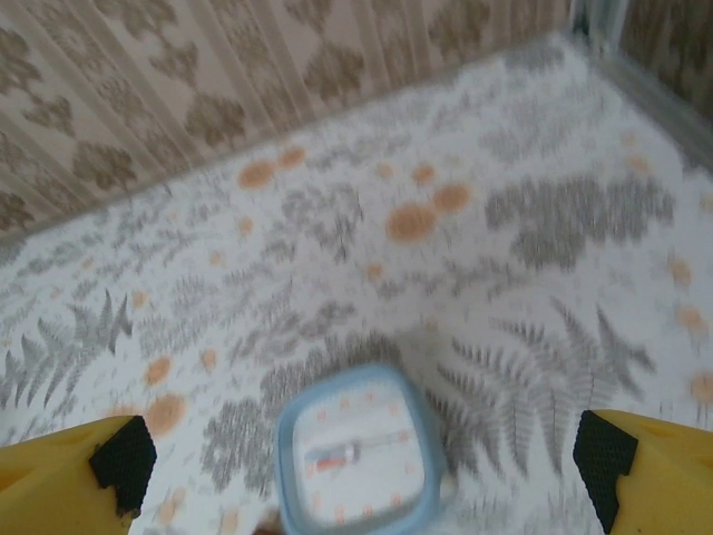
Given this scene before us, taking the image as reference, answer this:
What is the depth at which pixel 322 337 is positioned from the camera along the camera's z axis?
1.065ft

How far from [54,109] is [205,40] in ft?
0.554

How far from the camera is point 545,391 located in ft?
0.864

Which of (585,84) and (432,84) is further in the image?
(432,84)

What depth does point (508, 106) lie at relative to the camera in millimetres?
406

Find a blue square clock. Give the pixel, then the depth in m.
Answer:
(357,457), 0.236 m

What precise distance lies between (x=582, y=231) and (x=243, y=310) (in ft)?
0.880

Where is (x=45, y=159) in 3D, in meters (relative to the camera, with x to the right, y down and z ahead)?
(-0.342, -0.116, 0.467)

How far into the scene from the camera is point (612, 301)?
28.2cm

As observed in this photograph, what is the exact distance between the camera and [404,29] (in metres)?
0.447

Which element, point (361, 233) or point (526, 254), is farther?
point (361, 233)

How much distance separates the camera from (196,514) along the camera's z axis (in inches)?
10.94

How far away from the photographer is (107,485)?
3.07 inches

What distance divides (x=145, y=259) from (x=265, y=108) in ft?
0.675

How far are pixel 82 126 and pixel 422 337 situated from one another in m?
0.411

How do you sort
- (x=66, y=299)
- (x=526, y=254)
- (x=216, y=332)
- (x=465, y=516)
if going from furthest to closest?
(x=66, y=299)
(x=216, y=332)
(x=526, y=254)
(x=465, y=516)

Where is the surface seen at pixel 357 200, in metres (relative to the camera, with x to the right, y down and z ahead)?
(-0.002, -0.060, 0.391)

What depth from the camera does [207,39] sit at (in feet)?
1.351
